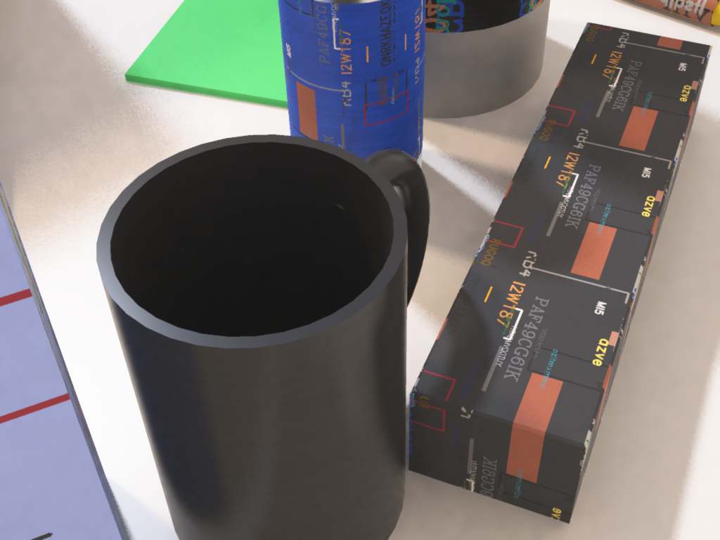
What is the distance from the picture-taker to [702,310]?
33.9 cm

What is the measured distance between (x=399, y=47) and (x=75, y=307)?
0.139 meters

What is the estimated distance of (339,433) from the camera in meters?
0.229

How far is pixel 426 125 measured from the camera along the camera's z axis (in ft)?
1.354

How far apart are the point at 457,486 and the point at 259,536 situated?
0.221 feet

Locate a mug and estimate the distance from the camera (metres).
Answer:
(261, 271), 0.277 metres

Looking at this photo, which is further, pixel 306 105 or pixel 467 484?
pixel 306 105

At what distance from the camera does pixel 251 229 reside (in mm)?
266

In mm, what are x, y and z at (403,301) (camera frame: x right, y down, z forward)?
(10, 7, 229)

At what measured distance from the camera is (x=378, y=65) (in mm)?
330

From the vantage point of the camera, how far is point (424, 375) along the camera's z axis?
0.275 m

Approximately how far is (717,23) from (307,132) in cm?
20.9

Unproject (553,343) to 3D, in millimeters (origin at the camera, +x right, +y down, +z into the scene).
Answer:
(53, 20, 282)

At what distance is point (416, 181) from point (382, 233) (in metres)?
0.039

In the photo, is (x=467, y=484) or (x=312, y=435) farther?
(x=467, y=484)

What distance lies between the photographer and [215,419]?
8.60 inches

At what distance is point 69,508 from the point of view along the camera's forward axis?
20.6 centimetres

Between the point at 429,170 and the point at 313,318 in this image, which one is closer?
the point at 313,318
